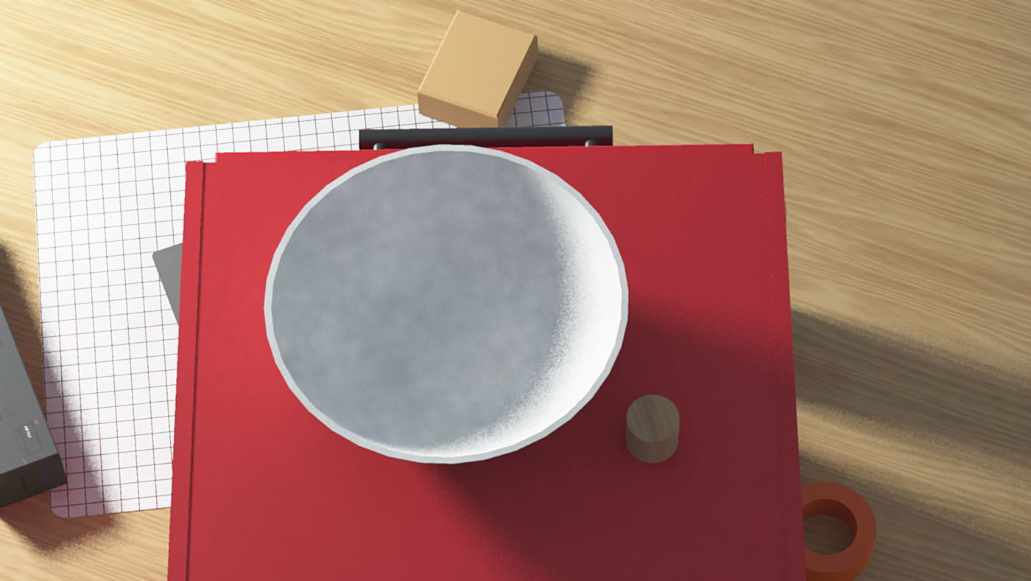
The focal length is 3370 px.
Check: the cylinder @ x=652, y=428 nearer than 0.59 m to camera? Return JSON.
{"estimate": false}
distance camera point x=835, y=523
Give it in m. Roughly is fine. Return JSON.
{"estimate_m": 1.8}
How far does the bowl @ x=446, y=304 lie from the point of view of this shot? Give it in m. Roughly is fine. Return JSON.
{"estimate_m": 1.5}
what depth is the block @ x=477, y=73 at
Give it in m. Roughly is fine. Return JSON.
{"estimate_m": 1.9}
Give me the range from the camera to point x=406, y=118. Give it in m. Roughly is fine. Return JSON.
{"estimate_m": 1.9}
